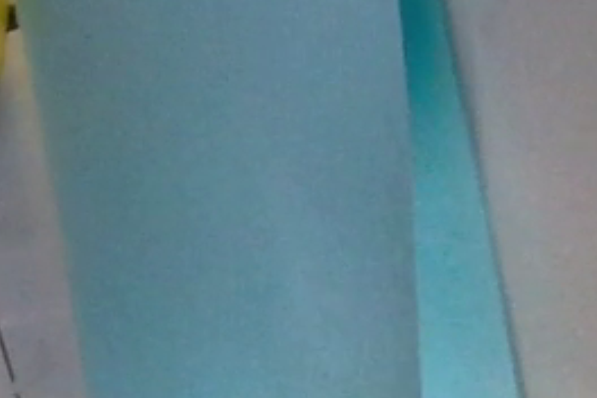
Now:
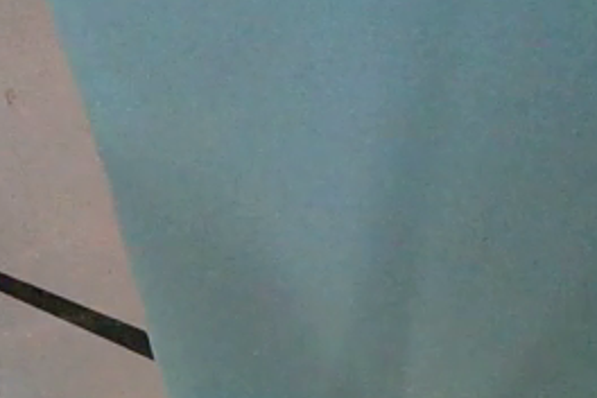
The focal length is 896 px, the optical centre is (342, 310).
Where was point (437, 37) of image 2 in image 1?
out of view
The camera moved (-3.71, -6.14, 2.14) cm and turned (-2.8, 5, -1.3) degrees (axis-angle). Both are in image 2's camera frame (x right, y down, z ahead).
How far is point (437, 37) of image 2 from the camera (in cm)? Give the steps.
In image 1: out of view, so can't triangulate
Depth by eye ≈ 6.3 cm
